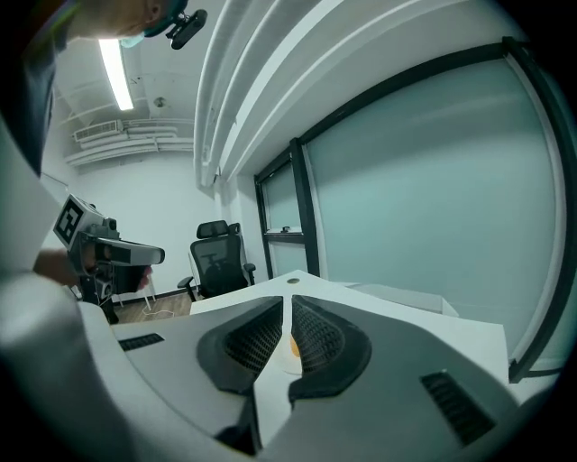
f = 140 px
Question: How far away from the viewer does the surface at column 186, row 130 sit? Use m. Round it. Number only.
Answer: 1.9

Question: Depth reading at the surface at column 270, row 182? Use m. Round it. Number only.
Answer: 1.7

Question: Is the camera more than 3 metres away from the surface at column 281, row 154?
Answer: nope

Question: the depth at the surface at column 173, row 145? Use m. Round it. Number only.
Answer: 1.8

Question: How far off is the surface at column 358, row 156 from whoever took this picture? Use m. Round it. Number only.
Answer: 0.8

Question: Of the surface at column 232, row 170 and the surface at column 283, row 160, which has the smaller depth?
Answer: surface at column 283, row 160

